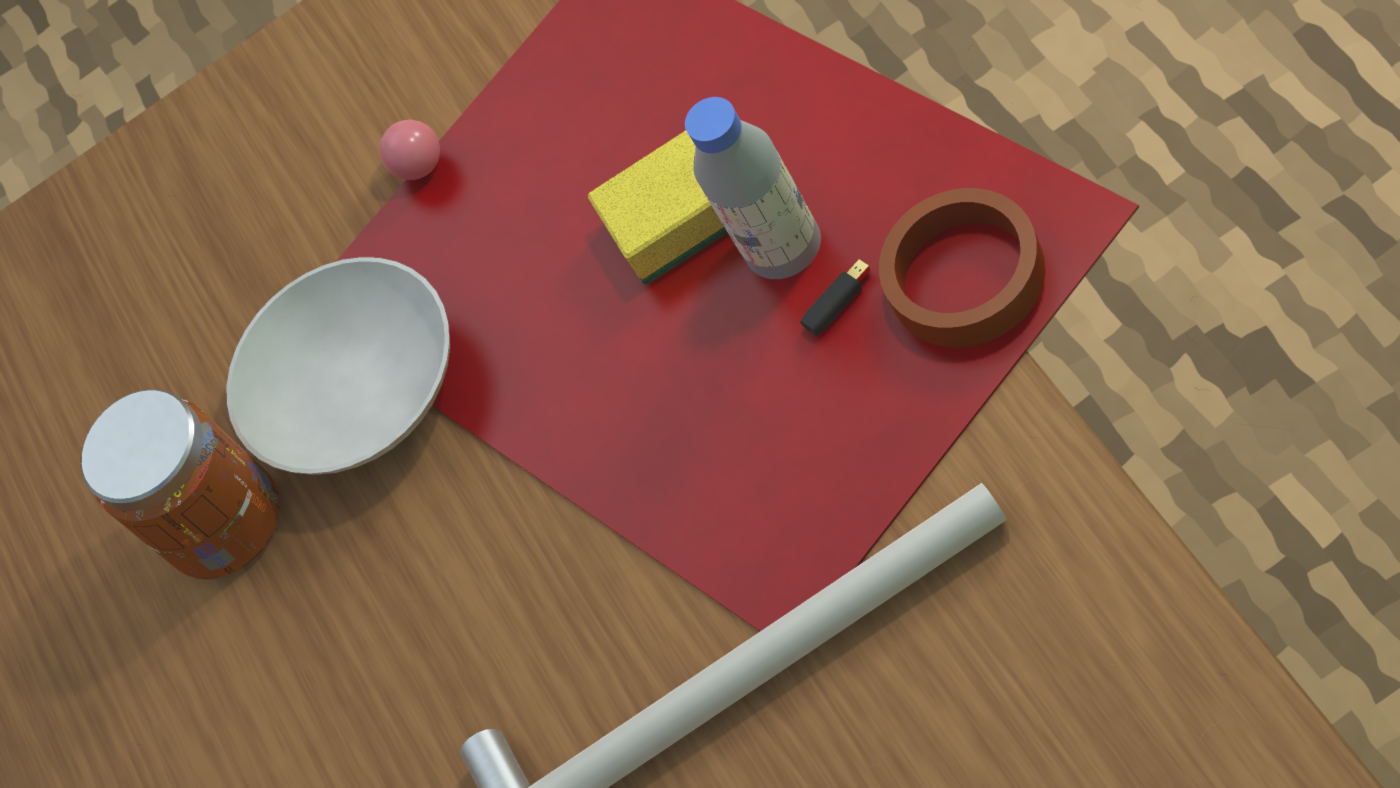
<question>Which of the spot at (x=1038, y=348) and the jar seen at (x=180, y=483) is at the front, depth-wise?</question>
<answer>the jar seen at (x=180, y=483)</answer>
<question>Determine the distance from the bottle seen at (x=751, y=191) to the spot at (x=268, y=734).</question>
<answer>approx. 44 centimetres</answer>
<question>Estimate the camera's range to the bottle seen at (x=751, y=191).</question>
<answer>approx. 146 centimetres</answer>
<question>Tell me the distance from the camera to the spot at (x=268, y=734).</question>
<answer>approx. 151 centimetres</answer>
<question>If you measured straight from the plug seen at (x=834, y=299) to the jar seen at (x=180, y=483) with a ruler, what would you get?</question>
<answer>approx. 40 centimetres</answer>
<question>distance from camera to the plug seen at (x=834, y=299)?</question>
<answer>approx. 151 centimetres</answer>
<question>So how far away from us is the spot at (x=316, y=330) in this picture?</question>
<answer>approx. 163 centimetres</answer>
